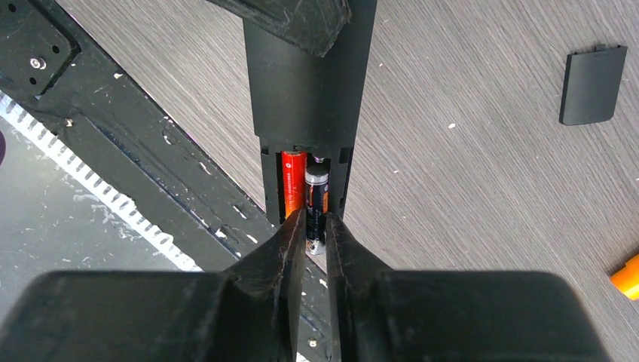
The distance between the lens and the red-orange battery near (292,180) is 13.4 centimetres.
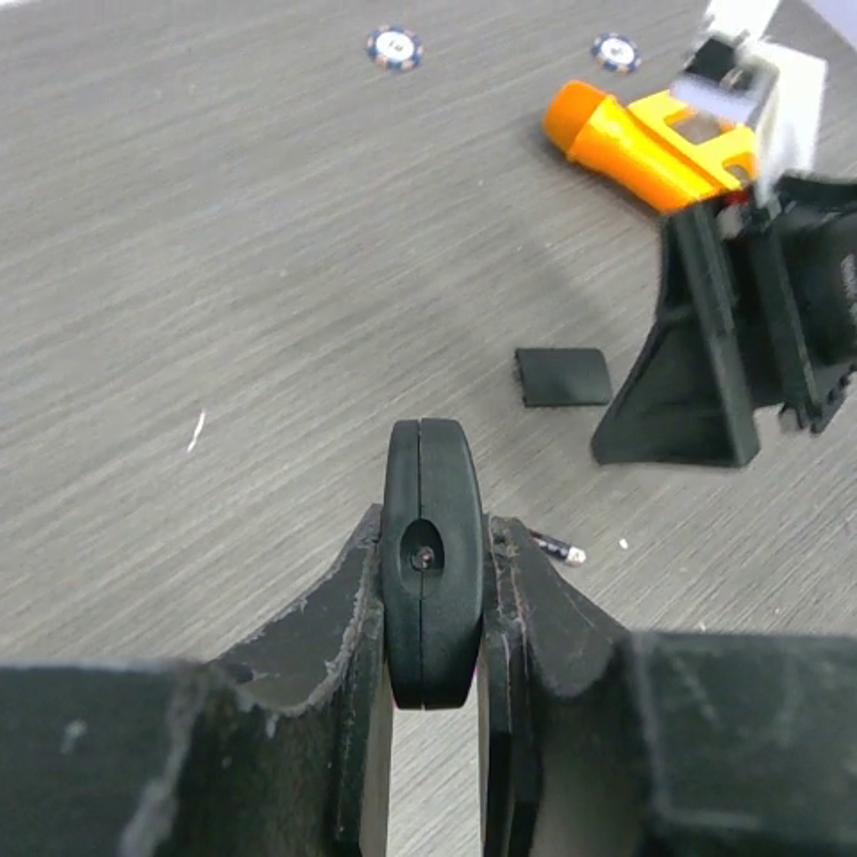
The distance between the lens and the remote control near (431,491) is 10.2 centimetres.
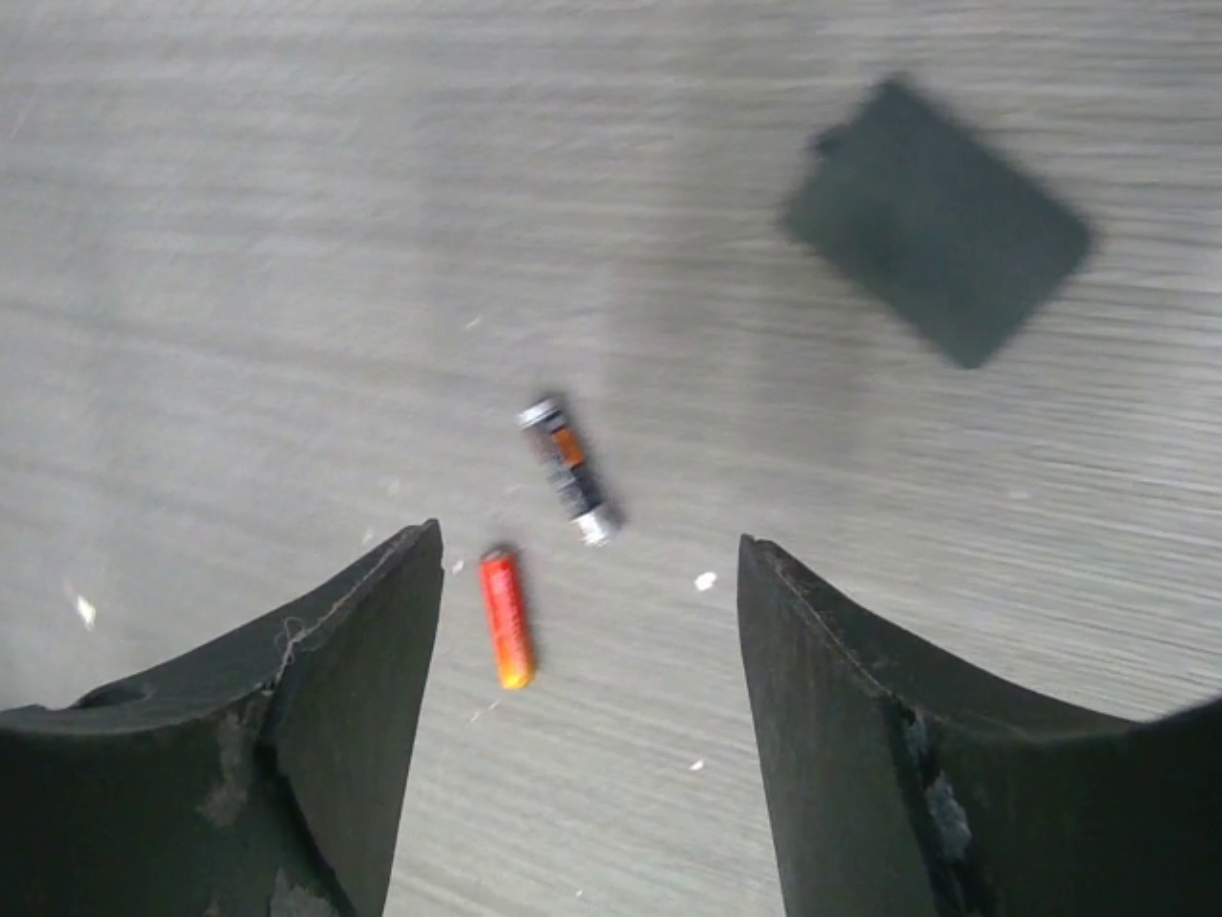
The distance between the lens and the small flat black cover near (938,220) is 17.6 centimetres.
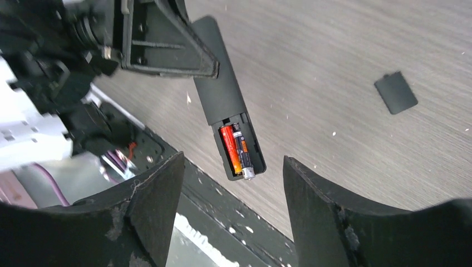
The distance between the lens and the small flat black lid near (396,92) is 35.7 centimetres.
